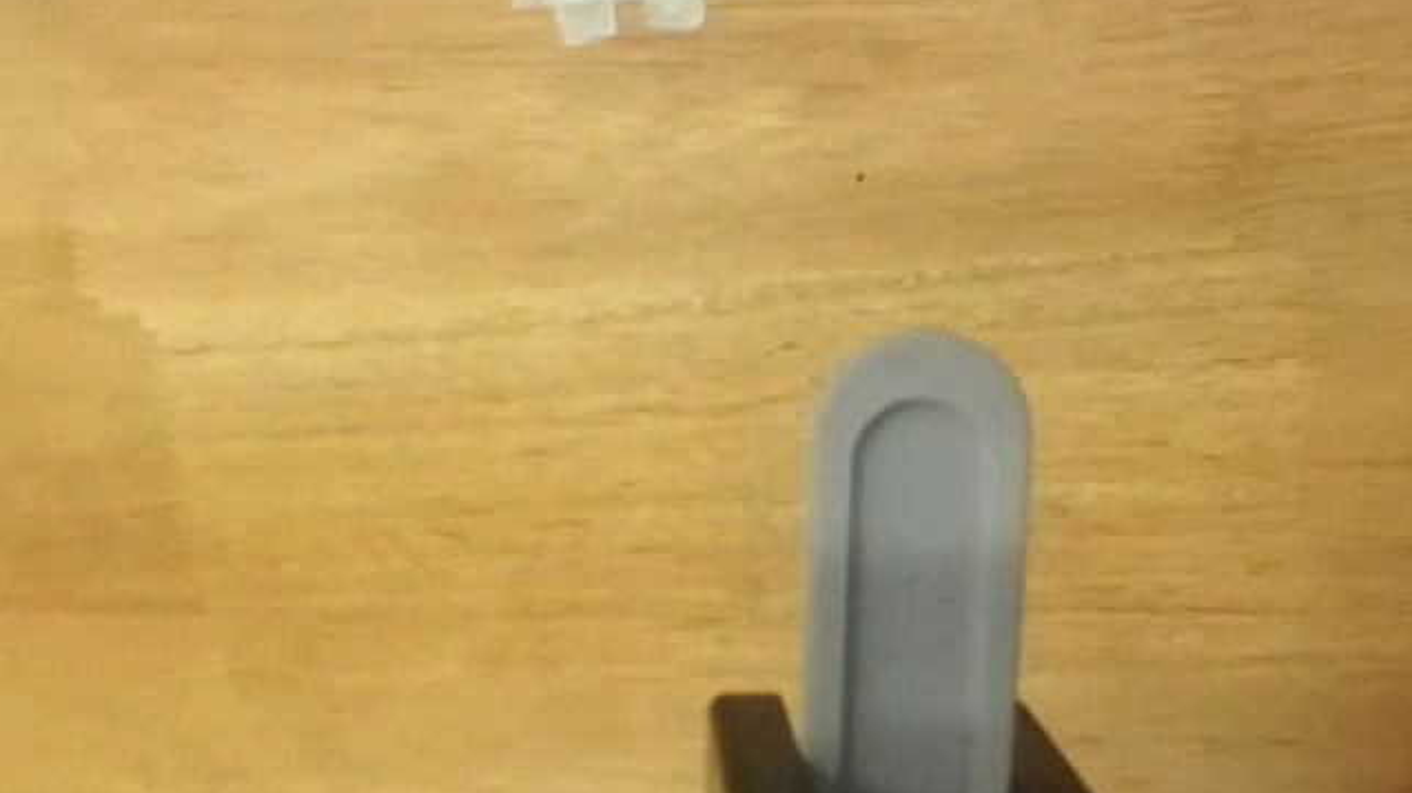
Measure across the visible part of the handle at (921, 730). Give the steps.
Real span ~ 1.9 cm
Edges: (802, 725), (1015, 734)
Span in the image = sqrt((1015 - 802)**2 + (734 - 725)**2) = 213 px
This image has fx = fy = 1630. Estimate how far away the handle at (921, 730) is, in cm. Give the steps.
Depth = focal length * real span / span in the image = 1630 * 1.9 / 213 = 14.5 cm
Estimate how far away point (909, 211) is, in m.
0.327
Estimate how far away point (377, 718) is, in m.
0.405
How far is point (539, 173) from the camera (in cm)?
35.0
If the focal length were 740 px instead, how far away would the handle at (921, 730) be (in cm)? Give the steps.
Depth = focal length * real span / span in the image = 740 * 1.9 / 213 = 6.6 cm
